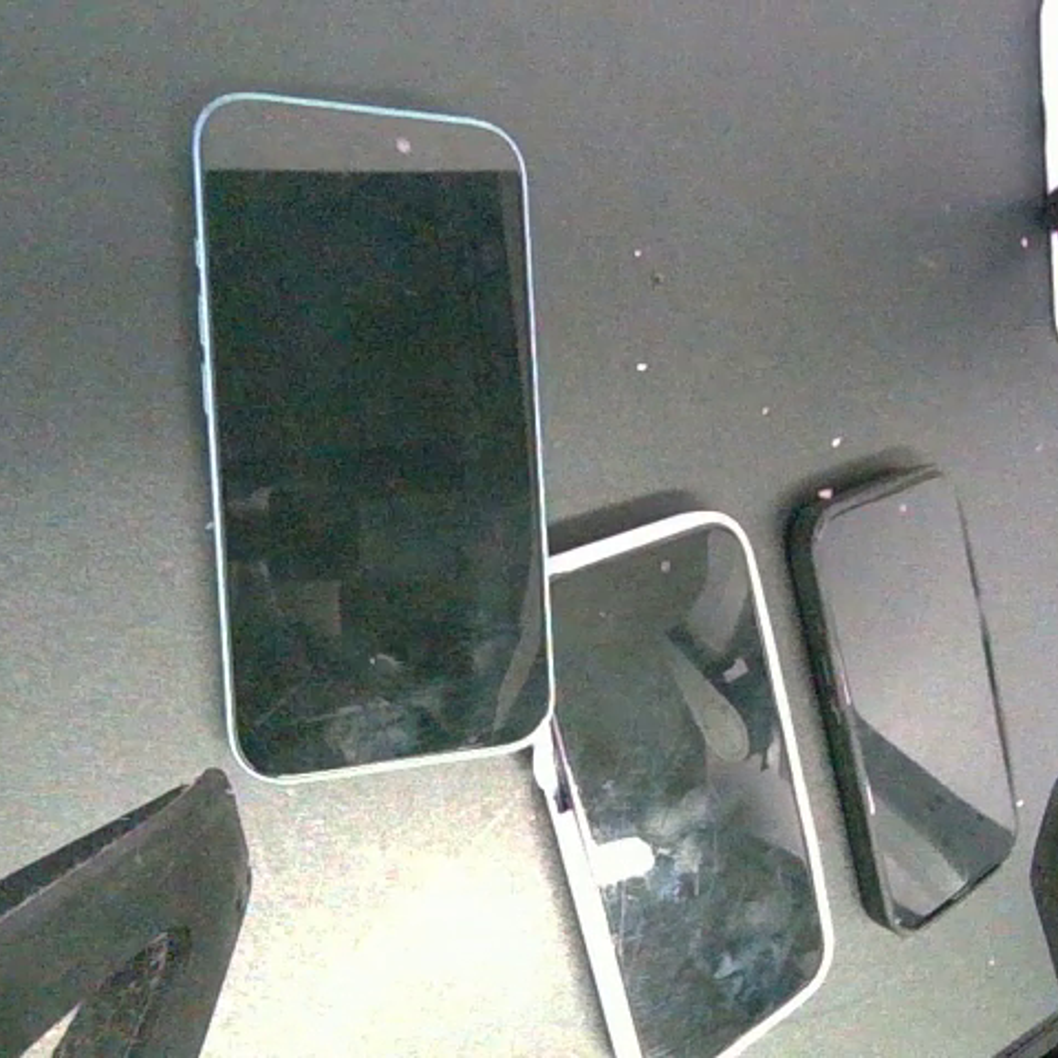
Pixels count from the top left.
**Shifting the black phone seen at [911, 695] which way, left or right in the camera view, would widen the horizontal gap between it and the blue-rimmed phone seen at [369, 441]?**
right

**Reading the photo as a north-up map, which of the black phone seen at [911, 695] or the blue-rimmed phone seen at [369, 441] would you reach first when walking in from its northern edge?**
the blue-rimmed phone

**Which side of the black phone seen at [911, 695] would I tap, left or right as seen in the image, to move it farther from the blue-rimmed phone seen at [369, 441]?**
left

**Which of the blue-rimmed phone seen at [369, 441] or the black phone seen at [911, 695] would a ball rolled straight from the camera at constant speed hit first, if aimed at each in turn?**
the blue-rimmed phone

